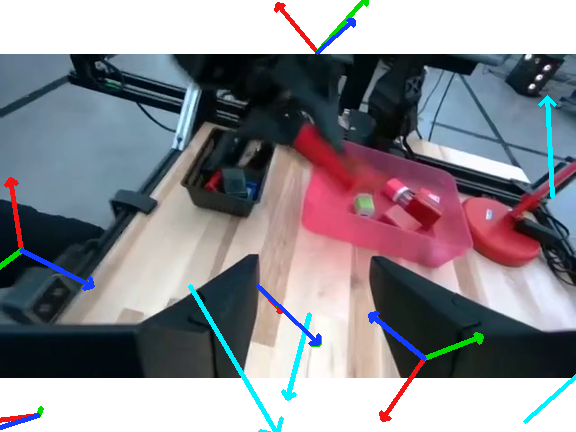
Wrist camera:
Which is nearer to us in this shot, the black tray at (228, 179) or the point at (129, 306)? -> The point at (129, 306) is in front.
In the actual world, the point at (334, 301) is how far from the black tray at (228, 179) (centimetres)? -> They're about 22.9cm apart.
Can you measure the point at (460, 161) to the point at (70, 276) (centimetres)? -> Looks like 77.8cm.
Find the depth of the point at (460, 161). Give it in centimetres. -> That's 69.2cm.
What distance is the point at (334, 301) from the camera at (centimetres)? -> Depth: 38.8cm.
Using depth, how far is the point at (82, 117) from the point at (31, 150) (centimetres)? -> That's roughly 39.3cm.
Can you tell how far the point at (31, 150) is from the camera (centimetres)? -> 157.3cm.
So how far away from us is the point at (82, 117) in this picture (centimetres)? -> About 184.0cm from the camera.
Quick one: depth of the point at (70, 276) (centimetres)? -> Close to 31.4cm.
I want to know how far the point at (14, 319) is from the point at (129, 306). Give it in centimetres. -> Approximately 9.5cm.
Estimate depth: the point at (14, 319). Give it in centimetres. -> It's roughly 27.1cm from the lens.
